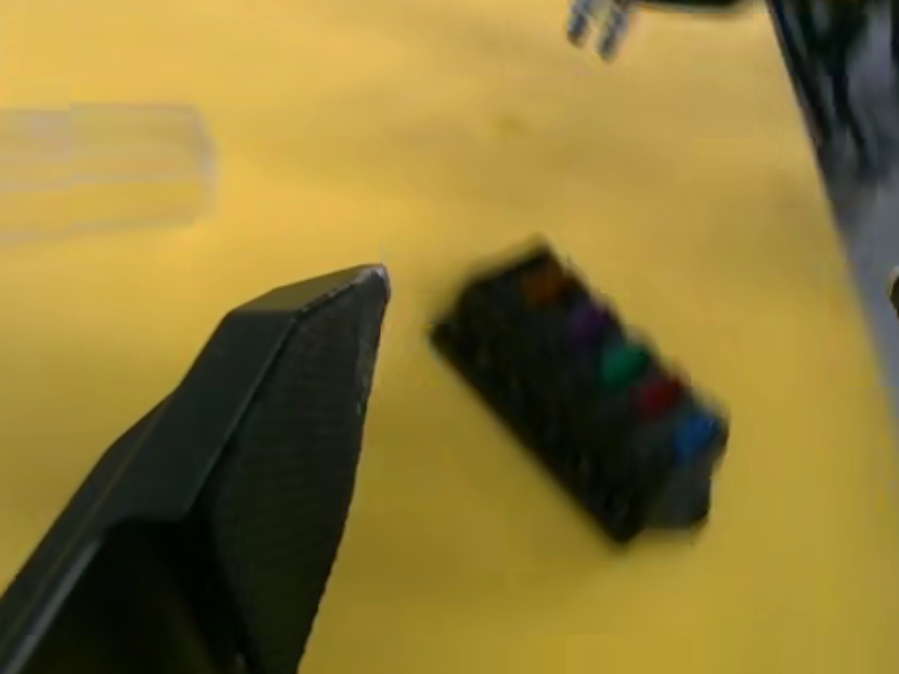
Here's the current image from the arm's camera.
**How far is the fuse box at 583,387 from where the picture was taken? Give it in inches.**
Its depth is about 9.1 in.

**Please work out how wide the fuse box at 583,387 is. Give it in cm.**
I'd put it at 5.0 cm.

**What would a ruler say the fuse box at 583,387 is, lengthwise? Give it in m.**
close to 0.106 m

